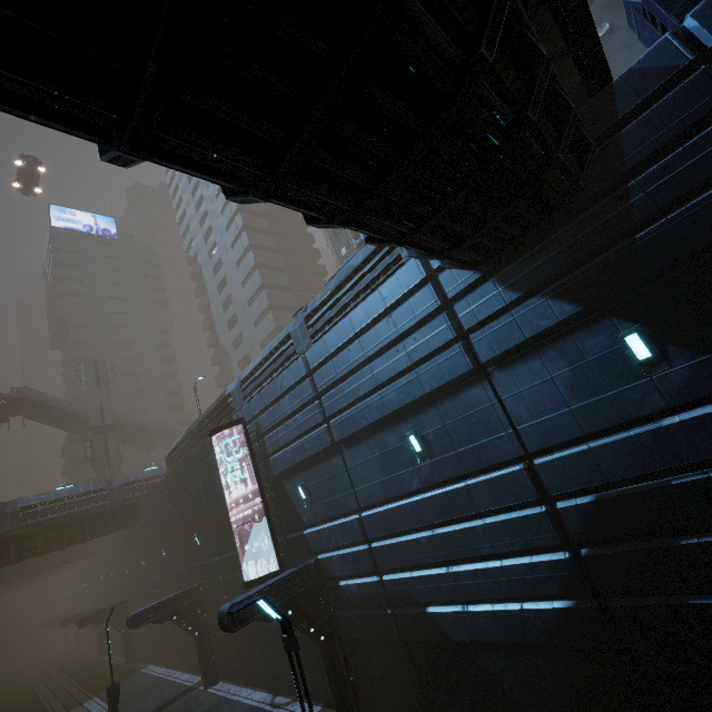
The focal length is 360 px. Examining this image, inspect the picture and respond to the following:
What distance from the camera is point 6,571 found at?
1416 inches

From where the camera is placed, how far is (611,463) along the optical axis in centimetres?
686

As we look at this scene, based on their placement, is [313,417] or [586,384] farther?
[313,417]

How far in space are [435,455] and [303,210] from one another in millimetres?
7435

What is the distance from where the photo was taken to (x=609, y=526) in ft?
22.6

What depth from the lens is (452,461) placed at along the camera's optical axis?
946 centimetres

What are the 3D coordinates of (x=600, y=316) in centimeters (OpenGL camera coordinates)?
(489, 79, -712)

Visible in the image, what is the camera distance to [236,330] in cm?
4641

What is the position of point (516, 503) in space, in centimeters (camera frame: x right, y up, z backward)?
(366, -335, -810)

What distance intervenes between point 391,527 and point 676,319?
28.2 feet

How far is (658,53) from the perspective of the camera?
20.6ft

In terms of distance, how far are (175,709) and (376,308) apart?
22639mm

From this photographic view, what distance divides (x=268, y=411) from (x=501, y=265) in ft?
35.8

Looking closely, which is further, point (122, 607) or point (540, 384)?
point (122, 607)

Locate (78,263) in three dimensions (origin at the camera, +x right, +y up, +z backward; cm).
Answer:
(-4737, 1585, -6075)

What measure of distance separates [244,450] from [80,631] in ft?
187

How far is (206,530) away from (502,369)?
19524 mm

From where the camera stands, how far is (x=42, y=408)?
38.3m

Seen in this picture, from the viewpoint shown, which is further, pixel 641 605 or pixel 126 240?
pixel 126 240

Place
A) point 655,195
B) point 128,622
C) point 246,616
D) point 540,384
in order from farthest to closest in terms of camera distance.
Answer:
point 128,622, point 246,616, point 540,384, point 655,195

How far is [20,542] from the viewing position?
24.1 metres

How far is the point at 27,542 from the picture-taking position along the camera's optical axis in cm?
2395

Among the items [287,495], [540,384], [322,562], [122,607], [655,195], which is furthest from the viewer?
[122,607]
